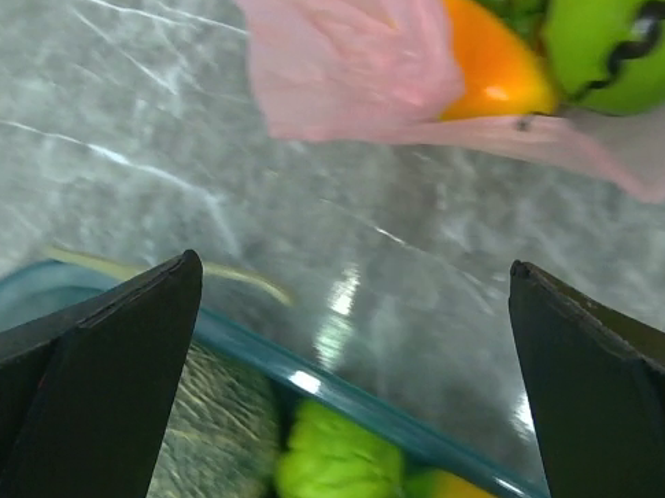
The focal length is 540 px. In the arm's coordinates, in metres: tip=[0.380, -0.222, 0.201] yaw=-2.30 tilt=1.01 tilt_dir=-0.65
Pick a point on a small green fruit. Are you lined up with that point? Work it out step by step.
Small green fruit: at (336, 472)
Going straight down, the gripper lands at: (404, 274)
Gap right in the picture ≈ -0.027 m
Gap up in the picture ≈ -0.095 m
Picture right, in the arm's axes = (cos(yaw), sin(yaw)) = (cos(-2.30), sin(-2.30)) = (-0.666, -0.746)
Picture up, in the arm's axes = (-sin(yaw), cos(yaw)) = (0.746, -0.666)
Move = gap right × picture right + gap up × picture up = -0.027 × (-0.666, -0.746) + (-0.095) × (0.746, -0.666) = (-0.053, 0.083) m
Goal = tip + move = (0.380, -0.222) + (-0.053, 0.083) = (0.327, -0.139) m
Distance to move = √((-0.053)² + 0.083²) = 0.098 m
Lined up (within 0.02 m)? 0.098 ≥ 0.02, so no
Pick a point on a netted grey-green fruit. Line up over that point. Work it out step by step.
Netted grey-green fruit: at (213, 452)
Going straight down, the gripper lands at: (404, 274)
Gap right in the picture ≈ -0.076 m
Gap up in the picture ≈ -0.079 m
Picture right, in the arm's axes = (cos(yaw), sin(yaw)) = (cos(-2.30), sin(-2.30)) = (-0.666, -0.746)
Picture up, in the arm's axes = (-sin(yaw), cos(yaw)) = (0.746, -0.666)
Move = gap right × picture right + gap up × picture up = -0.076 × (-0.666, -0.746) + (-0.079) × (0.746, -0.666) = (-0.008, 0.109) m
Goal = tip + move = (0.380, -0.222) + (-0.008, 0.109) = (0.372, -0.113) m
Distance to move = √((-0.008)² + 0.109²) = 0.109 m
Lined up to begin with (within 0.02 m)? 0.109 ≥ 0.02, so no
